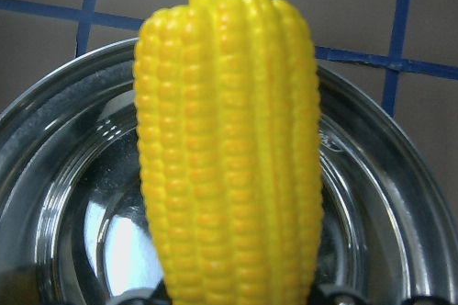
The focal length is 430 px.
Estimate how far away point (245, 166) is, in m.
0.120
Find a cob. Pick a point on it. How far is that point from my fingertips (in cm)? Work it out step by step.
Where the fingertips would meet: pixel (230, 267), depth: about 16.0 cm
Cob: pixel (227, 101), depth: about 11.8 cm
Forward = object depth - fingertip depth = 11.8 - 16.0 = -4.2 cm
Right of the fingertips: about -0.4 cm
Down from the fingertips: about -6.1 cm
Straight-line distance = sqrt(forward^2 + right^2 + down^2) = sqrt((-4.2)^2 + (-0.4)^2 + (-6.1)^2) = 7.4 cm
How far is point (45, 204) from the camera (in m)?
0.235
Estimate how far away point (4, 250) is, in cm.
21.0
